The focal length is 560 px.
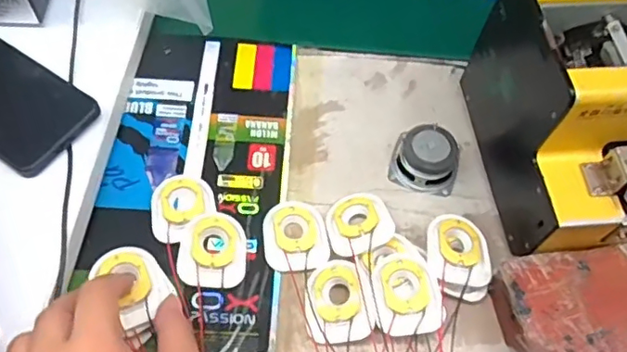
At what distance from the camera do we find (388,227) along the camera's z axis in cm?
42.6

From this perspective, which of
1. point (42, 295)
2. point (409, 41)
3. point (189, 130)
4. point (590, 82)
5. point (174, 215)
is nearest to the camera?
point (590, 82)

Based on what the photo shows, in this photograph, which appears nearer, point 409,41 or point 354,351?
point 354,351

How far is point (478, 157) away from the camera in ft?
1.58

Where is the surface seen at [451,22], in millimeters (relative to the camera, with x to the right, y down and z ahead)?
(160, -179, 658)

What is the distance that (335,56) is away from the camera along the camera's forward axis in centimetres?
53.6

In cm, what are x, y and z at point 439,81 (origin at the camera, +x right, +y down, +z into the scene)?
(11.7, -8.8, 52.5)

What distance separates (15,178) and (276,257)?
20.4cm

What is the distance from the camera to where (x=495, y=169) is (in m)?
0.46

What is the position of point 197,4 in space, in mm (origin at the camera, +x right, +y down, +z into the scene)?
(-96, -142, 465)

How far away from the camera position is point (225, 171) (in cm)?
47.1

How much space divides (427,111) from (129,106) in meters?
0.27

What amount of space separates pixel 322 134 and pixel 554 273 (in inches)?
8.54

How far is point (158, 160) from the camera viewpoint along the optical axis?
18.60 inches

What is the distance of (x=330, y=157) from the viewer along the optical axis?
486 mm

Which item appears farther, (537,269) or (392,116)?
(392,116)

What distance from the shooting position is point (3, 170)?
1.387ft

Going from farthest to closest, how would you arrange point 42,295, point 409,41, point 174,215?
point 409,41 > point 174,215 > point 42,295

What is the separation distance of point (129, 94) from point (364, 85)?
8.30 inches

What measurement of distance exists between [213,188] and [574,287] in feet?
0.92

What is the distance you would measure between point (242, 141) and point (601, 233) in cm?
28.9

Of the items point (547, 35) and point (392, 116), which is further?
point (392, 116)

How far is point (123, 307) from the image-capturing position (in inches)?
14.94
